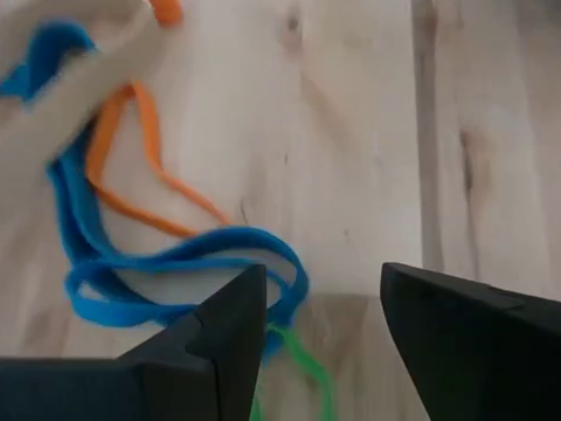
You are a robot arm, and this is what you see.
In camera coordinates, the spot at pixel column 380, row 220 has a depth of 13 cm.
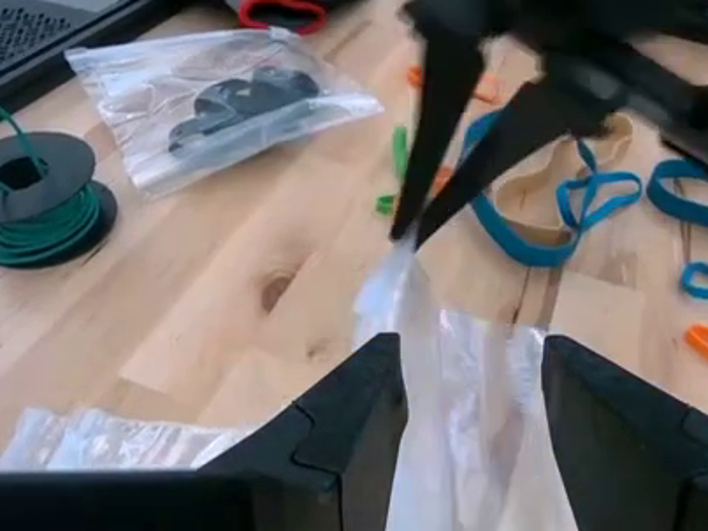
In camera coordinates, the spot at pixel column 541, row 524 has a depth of 22 cm.
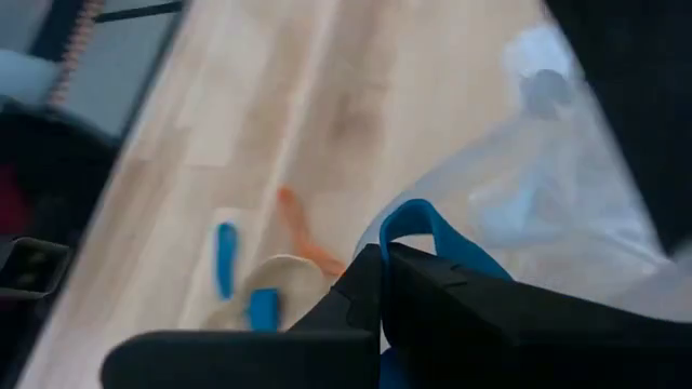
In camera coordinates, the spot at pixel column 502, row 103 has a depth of 24 cm.
